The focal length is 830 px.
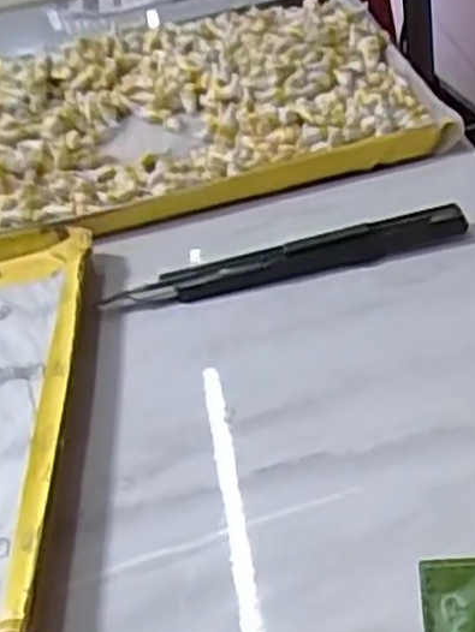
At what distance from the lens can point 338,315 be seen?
0.312 m

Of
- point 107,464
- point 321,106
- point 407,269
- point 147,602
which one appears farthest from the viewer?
point 321,106

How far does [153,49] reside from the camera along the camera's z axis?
1.788 ft

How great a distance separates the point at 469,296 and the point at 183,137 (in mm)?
213

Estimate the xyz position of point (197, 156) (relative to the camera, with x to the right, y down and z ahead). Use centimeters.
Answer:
(-1.7, -7.4, 43.6)

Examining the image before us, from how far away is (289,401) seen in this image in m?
0.277

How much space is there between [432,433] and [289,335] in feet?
0.251

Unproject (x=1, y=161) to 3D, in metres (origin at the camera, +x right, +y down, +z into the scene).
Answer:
(-0.109, -0.069, 0.444)

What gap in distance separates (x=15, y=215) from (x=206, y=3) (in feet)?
1.079

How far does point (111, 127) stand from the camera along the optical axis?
1.603 feet

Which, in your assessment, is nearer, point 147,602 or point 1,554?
point 147,602

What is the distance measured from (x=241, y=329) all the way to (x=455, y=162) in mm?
144

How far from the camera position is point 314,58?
476 millimetres

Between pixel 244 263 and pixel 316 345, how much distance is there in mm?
57

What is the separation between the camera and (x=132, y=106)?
1.658ft

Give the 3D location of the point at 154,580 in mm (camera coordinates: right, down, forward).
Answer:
(-23, 73, 226)

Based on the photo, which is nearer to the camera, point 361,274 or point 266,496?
point 266,496

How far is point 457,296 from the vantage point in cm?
30.6

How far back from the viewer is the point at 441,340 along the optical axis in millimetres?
287

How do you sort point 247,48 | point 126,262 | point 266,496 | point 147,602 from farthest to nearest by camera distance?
point 247,48 > point 126,262 > point 266,496 > point 147,602

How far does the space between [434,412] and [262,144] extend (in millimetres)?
199

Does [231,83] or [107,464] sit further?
[231,83]

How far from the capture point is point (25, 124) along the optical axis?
0.492 meters
